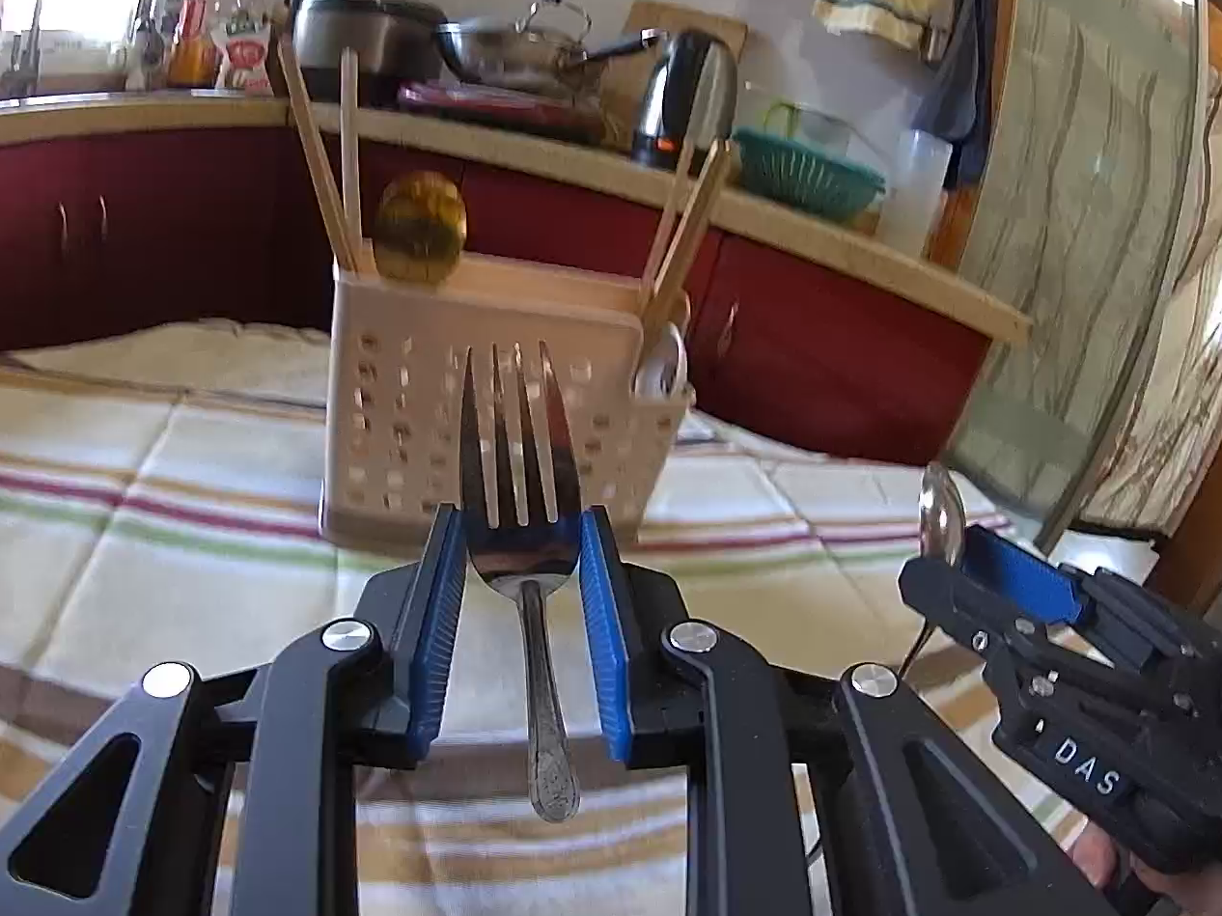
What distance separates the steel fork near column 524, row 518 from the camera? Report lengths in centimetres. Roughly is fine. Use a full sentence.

Along the camera's viewing axis, the steel fork near column 524, row 518 is 12 cm out.

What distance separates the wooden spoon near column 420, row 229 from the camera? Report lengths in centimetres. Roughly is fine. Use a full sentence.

Along the camera's viewing axis, the wooden spoon near column 420, row 229 is 23 cm out.

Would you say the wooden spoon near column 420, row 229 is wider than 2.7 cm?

Yes

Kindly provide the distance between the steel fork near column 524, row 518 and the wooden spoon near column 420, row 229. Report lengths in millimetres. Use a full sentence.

The segment joining the steel fork near column 524, row 518 and the wooden spoon near column 420, row 229 has a length of 143 mm.

